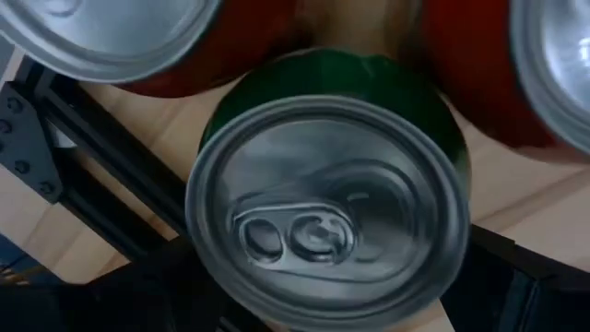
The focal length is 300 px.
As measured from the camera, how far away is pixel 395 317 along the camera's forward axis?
0.220ft

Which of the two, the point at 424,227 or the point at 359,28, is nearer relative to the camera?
the point at 424,227

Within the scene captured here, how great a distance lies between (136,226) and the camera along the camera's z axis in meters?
0.228

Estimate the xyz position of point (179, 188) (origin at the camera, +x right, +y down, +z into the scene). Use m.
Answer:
(-0.082, 0.013, 0.206)

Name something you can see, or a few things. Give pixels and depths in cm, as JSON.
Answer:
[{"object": "green can", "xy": [327, 203], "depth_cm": 6.0}]

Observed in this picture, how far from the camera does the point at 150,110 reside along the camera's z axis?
0.632 feet

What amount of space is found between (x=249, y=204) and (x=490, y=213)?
17.4 centimetres

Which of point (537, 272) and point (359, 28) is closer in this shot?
point (537, 272)

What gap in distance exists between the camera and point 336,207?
0.060 metres

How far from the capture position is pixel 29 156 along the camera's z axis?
7.72 inches

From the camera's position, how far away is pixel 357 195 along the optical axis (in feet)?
0.197

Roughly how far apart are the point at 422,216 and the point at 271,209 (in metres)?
0.031

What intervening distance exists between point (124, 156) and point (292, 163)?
0.563 ft

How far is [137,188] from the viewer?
19.7 cm

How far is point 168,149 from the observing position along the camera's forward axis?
0.664ft

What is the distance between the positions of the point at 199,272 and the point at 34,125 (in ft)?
0.615

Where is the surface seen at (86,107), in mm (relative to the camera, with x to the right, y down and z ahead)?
(-135, -40, 189)

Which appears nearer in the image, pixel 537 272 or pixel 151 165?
pixel 537 272
